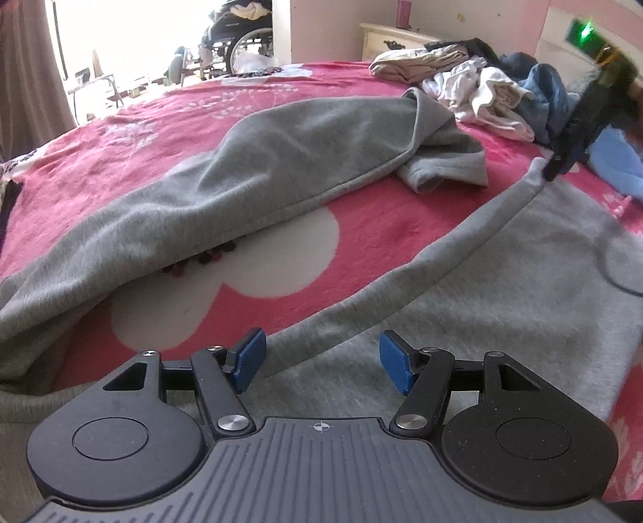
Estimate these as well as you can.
- greater camera distance (the grey garment located at x=461, y=322, the pink bed located at x=120, y=153): pink bed
- greater camera distance (pixel x=367, y=151, pixel x=179, y=97): pixel x=179, y=97
- greater camera distance (pixel x=238, y=272, pixel x=144, y=375): pixel x=238, y=272
- greater camera distance (pixel x=398, y=292, pixel x=218, y=168): pixel x=218, y=168
- lens-to-pixel x=501, y=211 distance (centimetres): 25
